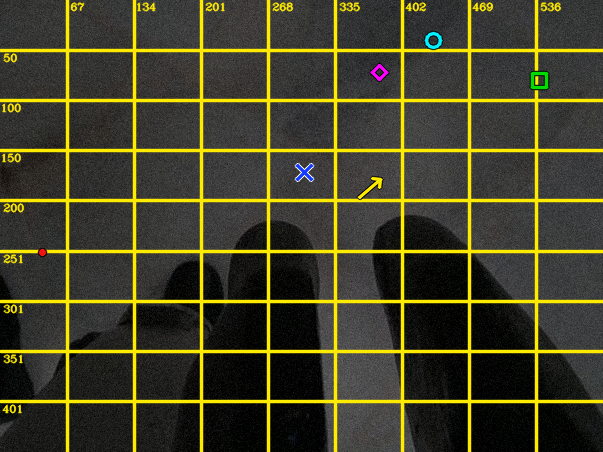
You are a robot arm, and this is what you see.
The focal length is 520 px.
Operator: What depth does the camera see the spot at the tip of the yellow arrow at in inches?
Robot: 25.3
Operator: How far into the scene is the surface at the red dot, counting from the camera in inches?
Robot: 24.2
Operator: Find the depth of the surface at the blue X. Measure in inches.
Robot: 24.9
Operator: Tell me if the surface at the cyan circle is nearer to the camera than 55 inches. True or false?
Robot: true
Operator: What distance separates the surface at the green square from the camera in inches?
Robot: 25.5
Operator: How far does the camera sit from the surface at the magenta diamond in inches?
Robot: 24.8
